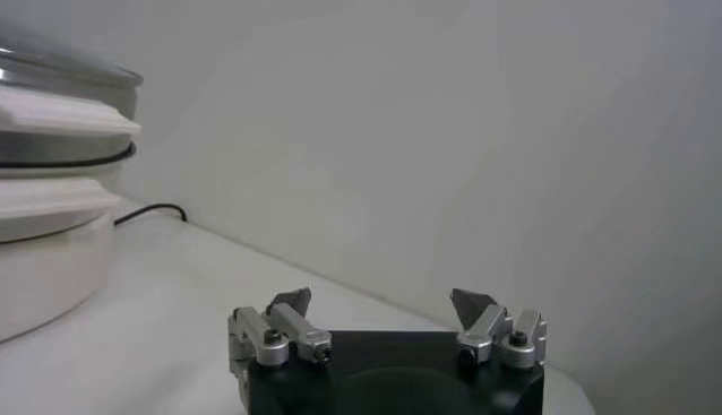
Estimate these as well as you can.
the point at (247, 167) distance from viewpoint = 58.4 centimetres
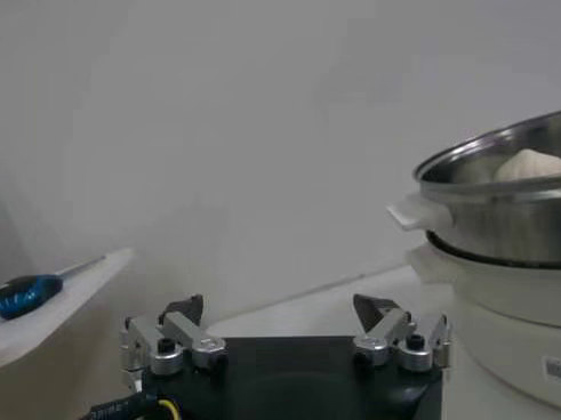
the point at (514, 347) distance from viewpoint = 33.8 centimetres
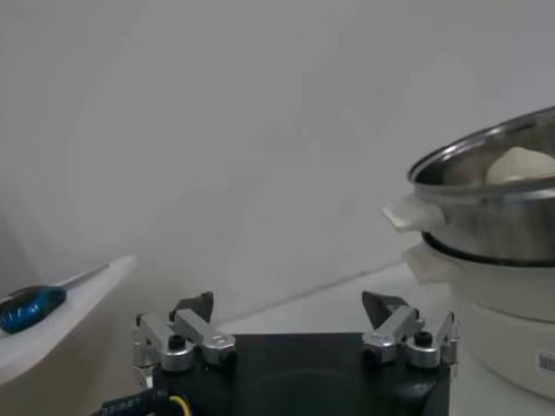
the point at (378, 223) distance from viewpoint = 71.4 centimetres
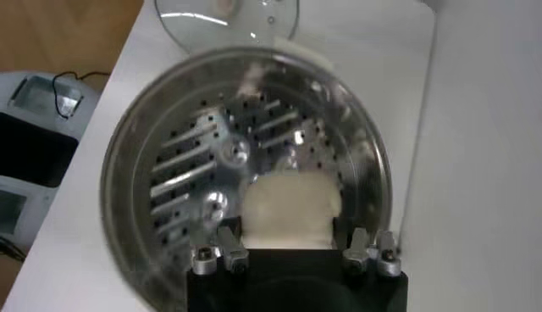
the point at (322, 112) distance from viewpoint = 37.2 centimetres
